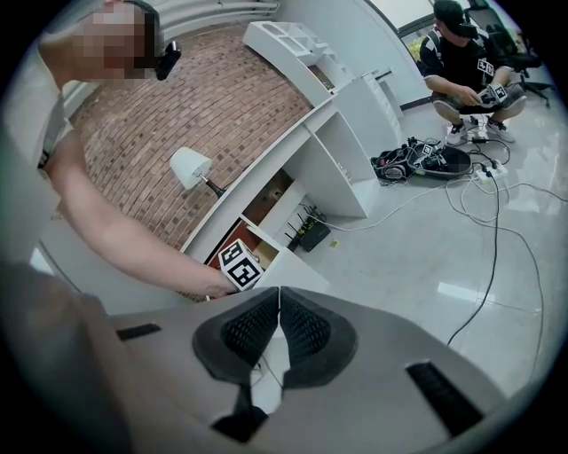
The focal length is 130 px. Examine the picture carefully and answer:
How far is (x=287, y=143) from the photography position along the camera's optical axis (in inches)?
20.85

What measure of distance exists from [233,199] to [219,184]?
1.948 ft

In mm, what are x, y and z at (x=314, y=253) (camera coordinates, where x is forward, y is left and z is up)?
(1002, -245, -224)

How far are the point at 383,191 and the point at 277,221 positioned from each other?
0.85 metres

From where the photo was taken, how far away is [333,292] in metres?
0.69

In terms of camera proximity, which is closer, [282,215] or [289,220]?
[282,215]

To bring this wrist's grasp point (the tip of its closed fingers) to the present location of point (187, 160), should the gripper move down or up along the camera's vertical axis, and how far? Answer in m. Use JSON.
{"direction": "up", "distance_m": 0.385}

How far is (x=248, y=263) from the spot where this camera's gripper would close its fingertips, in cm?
17.1

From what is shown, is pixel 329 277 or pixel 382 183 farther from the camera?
pixel 382 183

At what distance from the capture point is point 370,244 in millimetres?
714

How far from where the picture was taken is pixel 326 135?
2.819 feet

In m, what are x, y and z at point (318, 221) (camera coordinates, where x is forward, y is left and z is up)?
(1.153, -0.311, 0.024)

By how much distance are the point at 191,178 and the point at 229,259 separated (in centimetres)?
60.9

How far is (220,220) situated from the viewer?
0.44m

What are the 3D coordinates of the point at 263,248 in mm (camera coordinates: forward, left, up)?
(539, 79, -101)

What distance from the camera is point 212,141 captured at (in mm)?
859

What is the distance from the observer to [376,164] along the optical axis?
38.19 inches

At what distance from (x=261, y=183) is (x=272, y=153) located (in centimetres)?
12.9

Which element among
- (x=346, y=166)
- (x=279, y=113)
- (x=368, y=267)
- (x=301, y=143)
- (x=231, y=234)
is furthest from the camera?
(x=279, y=113)

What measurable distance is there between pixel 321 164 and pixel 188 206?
92.8cm

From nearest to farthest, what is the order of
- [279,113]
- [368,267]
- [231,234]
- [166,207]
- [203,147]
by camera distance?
1. [231,234]
2. [368,267]
3. [166,207]
4. [203,147]
5. [279,113]

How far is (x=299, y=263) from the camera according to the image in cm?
30.1

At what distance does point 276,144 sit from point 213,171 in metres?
0.66

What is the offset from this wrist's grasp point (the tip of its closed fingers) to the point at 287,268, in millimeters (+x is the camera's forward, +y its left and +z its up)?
(171, -17, -41)

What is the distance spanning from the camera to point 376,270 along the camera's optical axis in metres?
0.59

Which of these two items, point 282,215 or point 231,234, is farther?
point 282,215

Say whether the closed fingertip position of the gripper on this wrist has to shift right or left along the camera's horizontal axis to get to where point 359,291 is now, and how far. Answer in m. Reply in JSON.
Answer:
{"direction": "right", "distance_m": 0.402}
